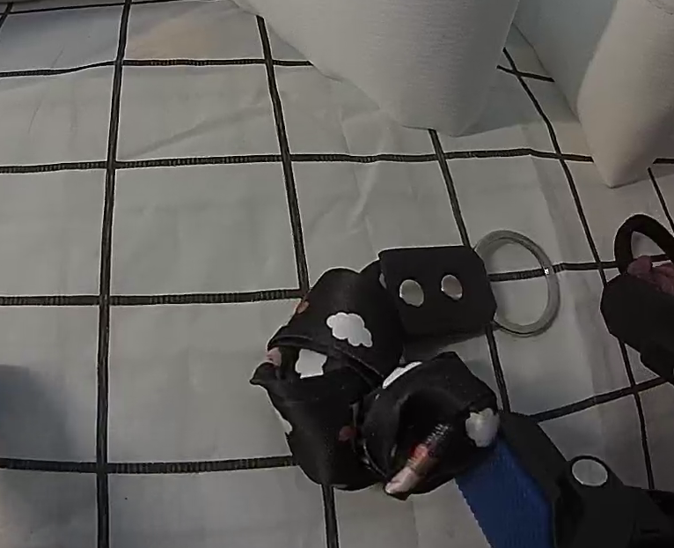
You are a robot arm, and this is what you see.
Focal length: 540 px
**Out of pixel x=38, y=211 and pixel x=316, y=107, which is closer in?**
pixel x=38, y=211

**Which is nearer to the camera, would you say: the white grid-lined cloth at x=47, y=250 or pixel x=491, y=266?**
white grid-lined cloth at x=47, y=250

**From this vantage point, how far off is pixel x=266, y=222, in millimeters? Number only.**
134

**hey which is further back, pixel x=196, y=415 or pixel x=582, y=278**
pixel x=582, y=278

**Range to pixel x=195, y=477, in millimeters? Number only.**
104

